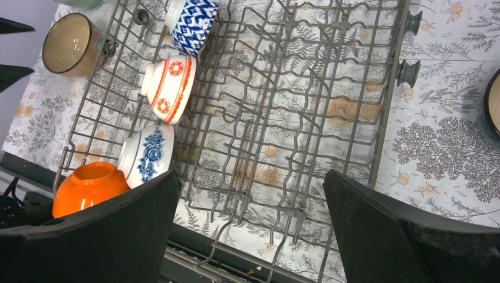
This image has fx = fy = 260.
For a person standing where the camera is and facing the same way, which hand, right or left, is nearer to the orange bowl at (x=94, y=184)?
left

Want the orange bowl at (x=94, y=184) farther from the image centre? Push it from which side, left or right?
right

